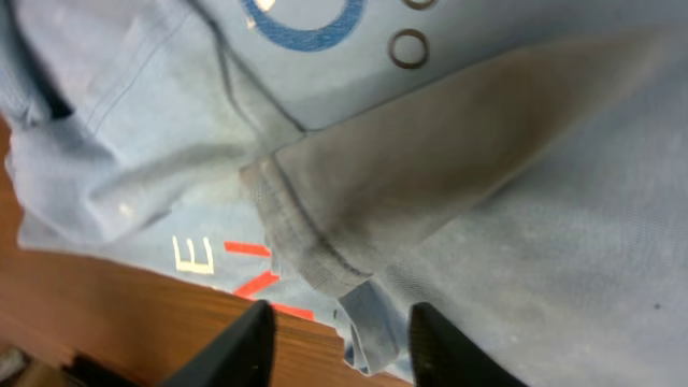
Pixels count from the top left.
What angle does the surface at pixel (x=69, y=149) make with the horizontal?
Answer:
Approx. 58 deg
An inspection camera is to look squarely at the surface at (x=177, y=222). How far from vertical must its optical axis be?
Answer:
Approx. 5 deg
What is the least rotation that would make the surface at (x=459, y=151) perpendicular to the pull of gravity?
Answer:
Approx. 33 deg
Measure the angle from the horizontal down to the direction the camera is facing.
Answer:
Approx. 57 deg
